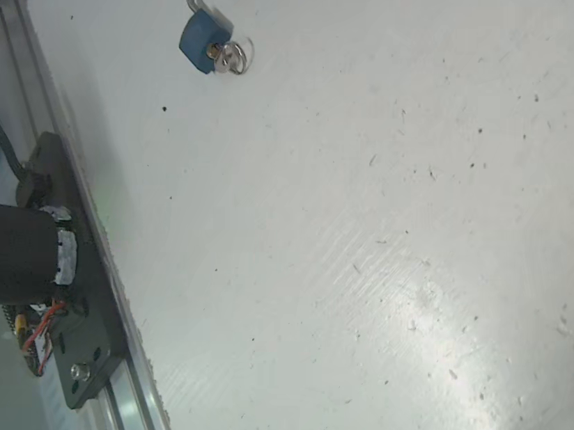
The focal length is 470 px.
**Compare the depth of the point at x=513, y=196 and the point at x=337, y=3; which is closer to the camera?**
point at x=513, y=196

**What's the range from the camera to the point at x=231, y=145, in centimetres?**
26.5

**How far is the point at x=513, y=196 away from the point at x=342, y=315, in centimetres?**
8.4

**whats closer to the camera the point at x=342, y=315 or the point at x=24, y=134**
point at x=342, y=315

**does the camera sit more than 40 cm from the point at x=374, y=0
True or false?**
false

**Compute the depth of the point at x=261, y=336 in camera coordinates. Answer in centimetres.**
22.6

